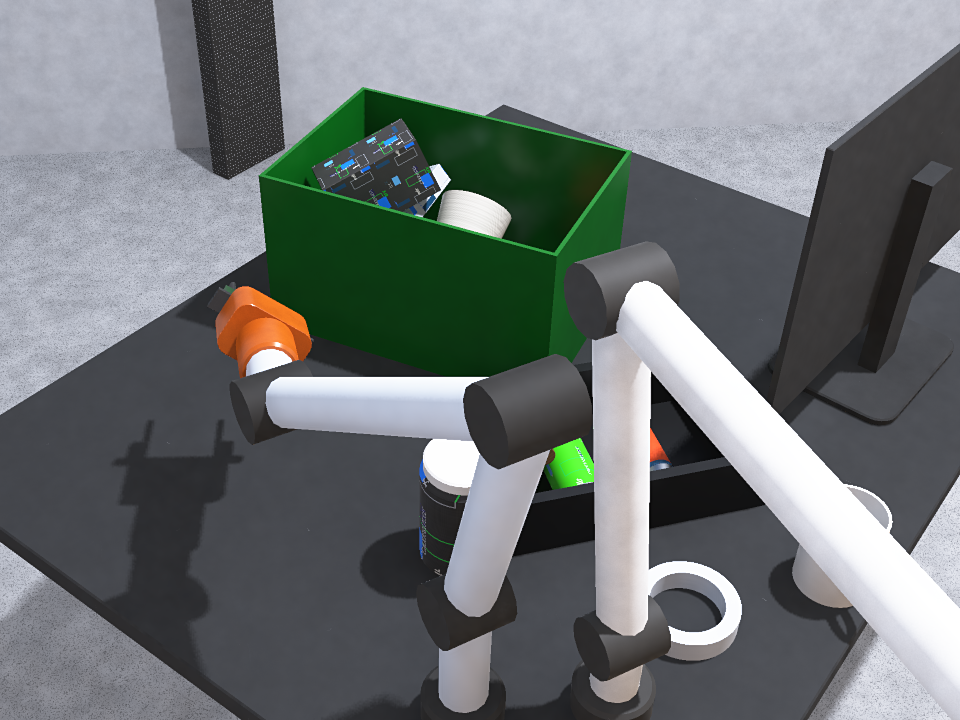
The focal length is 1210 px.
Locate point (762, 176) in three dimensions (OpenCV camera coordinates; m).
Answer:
(0.794, -0.516, 3.403)

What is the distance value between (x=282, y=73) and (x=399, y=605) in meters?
2.394

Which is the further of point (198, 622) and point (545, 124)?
point (545, 124)

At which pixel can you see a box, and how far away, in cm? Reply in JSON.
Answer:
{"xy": [380, 170], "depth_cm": 148.1}

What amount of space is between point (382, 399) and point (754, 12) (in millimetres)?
2824

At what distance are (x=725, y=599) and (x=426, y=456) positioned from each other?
0.332 m

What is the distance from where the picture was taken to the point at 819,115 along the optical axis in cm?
365.0

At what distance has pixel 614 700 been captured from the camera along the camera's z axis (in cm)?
109.6

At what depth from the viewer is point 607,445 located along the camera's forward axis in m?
0.950

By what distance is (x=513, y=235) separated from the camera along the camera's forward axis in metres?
1.657

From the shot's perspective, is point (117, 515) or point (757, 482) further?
point (117, 515)

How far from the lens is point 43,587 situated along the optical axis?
219.1 cm

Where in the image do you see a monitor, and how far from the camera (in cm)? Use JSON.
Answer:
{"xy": [875, 255], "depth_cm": 138.2}

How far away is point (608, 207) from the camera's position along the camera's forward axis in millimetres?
1480

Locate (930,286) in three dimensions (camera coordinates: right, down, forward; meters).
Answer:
(0.627, -0.102, 1.684)

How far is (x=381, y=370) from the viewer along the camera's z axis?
1508mm

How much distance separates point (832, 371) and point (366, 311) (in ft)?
1.925

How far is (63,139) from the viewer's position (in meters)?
3.365

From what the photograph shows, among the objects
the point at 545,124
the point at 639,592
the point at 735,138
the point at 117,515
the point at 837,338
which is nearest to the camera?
the point at 639,592
